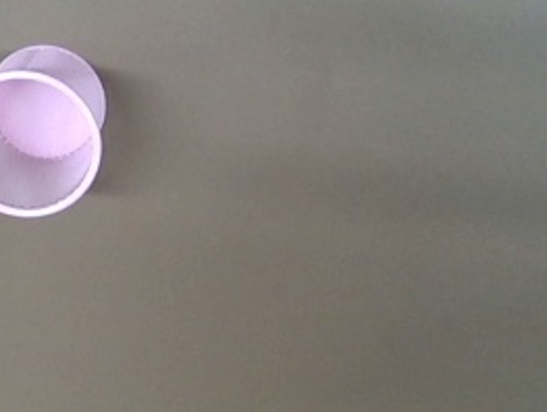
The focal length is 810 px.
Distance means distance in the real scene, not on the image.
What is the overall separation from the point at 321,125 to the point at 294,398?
0.224m

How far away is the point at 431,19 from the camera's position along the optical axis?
0.554m

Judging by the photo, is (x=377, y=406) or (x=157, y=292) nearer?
(x=157, y=292)

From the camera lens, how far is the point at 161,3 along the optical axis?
0.527m

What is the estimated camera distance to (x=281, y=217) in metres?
0.593

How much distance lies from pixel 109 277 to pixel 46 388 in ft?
0.364

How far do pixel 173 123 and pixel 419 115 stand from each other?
17.0cm

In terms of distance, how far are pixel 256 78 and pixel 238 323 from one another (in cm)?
19.0

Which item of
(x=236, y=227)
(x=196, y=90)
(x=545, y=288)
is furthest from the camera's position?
(x=545, y=288)

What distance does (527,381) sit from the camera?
669mm

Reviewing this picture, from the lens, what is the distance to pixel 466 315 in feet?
2.100

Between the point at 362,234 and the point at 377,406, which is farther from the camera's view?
the point at 377,406

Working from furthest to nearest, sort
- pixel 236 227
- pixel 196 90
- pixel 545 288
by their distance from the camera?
1. pixel 545 288
2. pixel 236 227
3. pixel 196 90

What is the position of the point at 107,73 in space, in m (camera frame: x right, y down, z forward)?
(-0.113, -0.090, 0.540)

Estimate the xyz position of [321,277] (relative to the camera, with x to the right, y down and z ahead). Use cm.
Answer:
(3.4, 5.4, 61.5)

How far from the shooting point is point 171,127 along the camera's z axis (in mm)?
559

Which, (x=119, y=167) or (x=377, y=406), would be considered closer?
(x=119, y=167)

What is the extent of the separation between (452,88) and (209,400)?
0.986 feet

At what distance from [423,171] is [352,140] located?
0.057 metres

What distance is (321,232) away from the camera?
601mm

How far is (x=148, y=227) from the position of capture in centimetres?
58.4

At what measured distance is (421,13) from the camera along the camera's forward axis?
55.1cm

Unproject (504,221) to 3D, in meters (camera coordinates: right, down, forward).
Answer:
(0.165, 0.011, 0.615)
